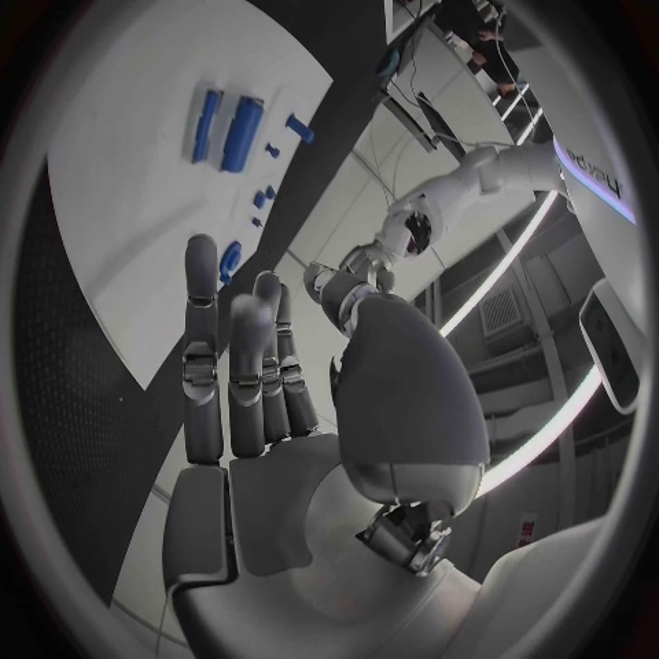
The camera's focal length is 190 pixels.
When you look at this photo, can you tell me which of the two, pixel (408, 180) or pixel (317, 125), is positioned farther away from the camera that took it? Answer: Pixel (408, 180)
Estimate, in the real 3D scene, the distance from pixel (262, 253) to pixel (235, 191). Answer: Roughly 41.2 cm
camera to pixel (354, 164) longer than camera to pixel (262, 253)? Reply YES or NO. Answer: YES
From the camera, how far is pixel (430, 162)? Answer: Roughly 111.0 cm
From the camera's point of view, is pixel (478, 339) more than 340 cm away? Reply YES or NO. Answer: NO
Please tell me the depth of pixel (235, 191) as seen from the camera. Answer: Roughly 20.6 cm
